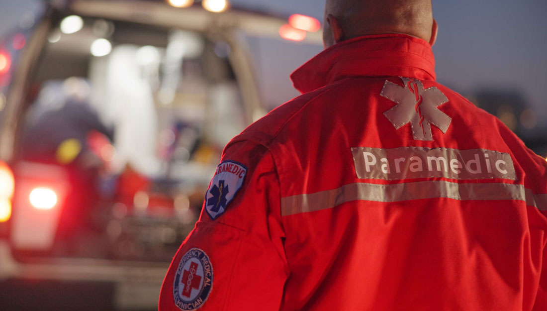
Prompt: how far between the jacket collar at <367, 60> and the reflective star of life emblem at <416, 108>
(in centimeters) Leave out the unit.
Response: 10.0

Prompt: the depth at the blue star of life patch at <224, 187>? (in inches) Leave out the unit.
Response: 45.8

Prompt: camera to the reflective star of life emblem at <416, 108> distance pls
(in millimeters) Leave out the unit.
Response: 1205

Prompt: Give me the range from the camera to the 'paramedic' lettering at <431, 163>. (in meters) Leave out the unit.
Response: 1.180

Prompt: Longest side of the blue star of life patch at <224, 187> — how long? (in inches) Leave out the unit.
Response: 3.4

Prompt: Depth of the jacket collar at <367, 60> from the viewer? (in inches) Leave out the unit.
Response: 47.6

